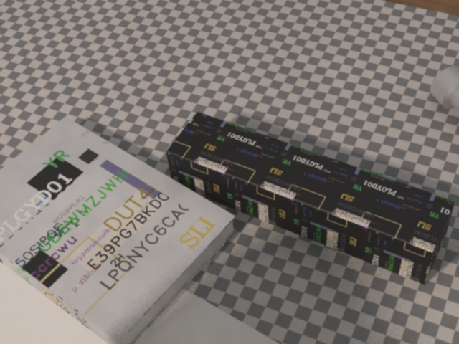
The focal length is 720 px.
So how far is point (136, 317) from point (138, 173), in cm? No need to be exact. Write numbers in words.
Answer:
twelve centimetres
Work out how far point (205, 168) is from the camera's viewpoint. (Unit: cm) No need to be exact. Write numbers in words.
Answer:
fifty-two centimetres
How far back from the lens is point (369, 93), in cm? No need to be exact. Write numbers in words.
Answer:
sixty-one centimetres
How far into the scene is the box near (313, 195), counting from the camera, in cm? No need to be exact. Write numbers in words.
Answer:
forty-nine centimetres
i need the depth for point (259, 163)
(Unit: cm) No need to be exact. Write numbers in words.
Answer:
fifty-two centimetres
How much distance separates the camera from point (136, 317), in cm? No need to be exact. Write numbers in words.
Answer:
forty-seven centimetres
